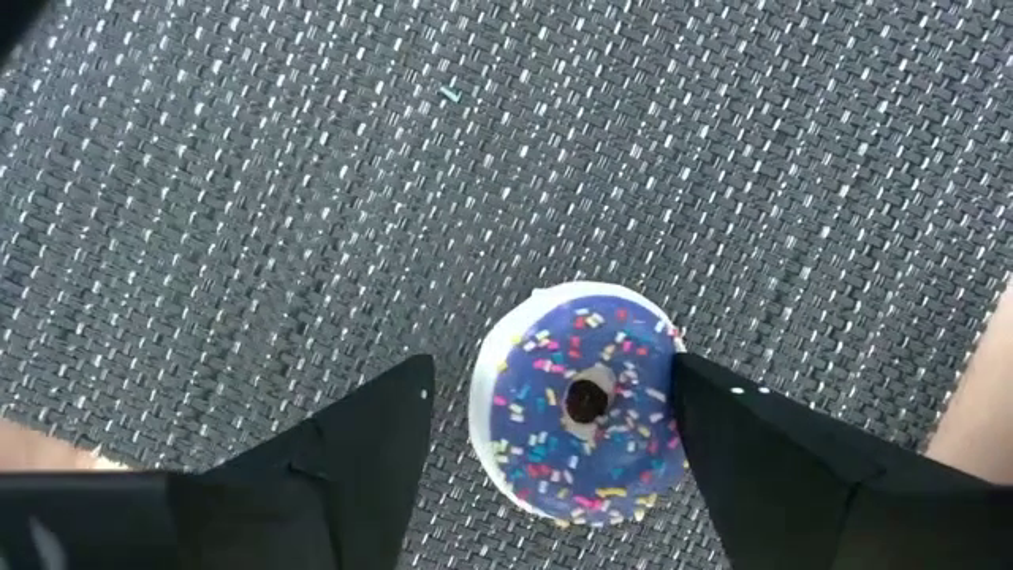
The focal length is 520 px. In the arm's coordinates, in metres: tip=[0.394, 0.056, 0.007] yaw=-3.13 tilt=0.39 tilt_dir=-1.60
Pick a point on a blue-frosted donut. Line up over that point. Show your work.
Blue-frosted donut: pixel (586, 469)
Going straight down, the gripper lands at: (558, 380)
Error right in the picture ≈ 0.005 m
Error up in the picture ≈ -0.016 m
Picture right, in the arm's axes = (cos(yaw), sin(yaw)) = (cos(-3.13), sin(-3.13)) = (-1.000, -0.012)
Picture up, in the arm's axes = (-sin(yaw), cos(yaw)) = (0.012, -1.000)
Move = error right * picture right + error up * picture up = 0.005 * (-1.000, -0.012) + (-0.016) * (0.012, -1.000) = (-0.005, 0.016) m
Target = tip + move = (0.394, 0.056) + (-0.005, 0.016) = (0.389, 0.072) m
Distance to move = sqrt((-0.005)^2 + 0.016^2) = 0.017 m
Lined up to begin with (within 0.02 m)? 0.017 < 0.02, so yes
